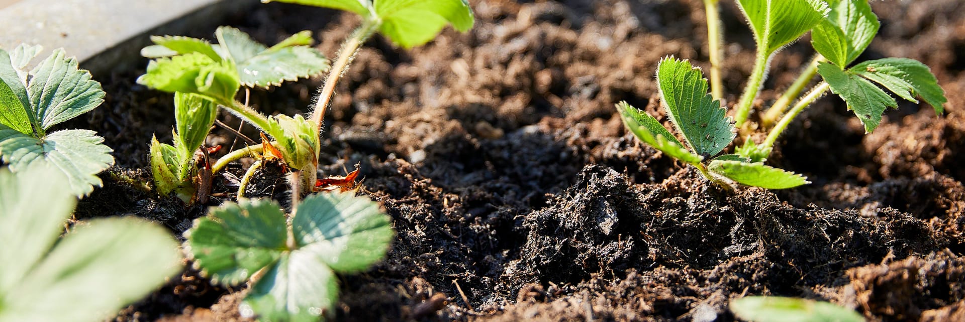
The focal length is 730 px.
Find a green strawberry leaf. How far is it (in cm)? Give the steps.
Pixel: (271, 58)
Edges: (222, 50), (329, 66)
Size in the image = sqrt((329 - 222)**2 + (66 - 50)**2) = 108 px
True size ~ 3.6 cm
Depth = focal length * true size / size in the image = 730 * 3.6 / 108 = 24.3 cm
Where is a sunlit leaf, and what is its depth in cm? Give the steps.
Pixel: (693, 107)
Edges: (664, 58), (720, 151)
Size in the image = sqrt((720 - 664)**2 + (151 - 58)**2) = 109 px
True size ~ 3.8 cm
Depth = focal length * true size / size in the image = 730 * 3.8 / 109 = 25.4 cm
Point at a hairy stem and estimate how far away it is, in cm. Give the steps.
Pixel: (342, 68)
Edges: (312, 120), (370, 18)
Size in the image = sqrt((370 - 312)**2 + (120 - 18)**2) = 117 px
True size ~ 4.4 cm
Depth = focal length * true size / size in the image = 730 * 4.4 / 117 = 27.5 cm
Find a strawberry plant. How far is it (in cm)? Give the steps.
Pixel: (221, 89)
Edges: (152, 143), (323, 56)
Size in the image = sqrt((323 - 152)**2 + (143 - 56)**2) = 192 px
True size ~ 6.4 cm
Depth = focal length * true size / size in the image = 730 * 6.4 / 192 = 24.3 cm
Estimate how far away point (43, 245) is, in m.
0.184
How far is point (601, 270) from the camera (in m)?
0.253
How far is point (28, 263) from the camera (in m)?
0.182
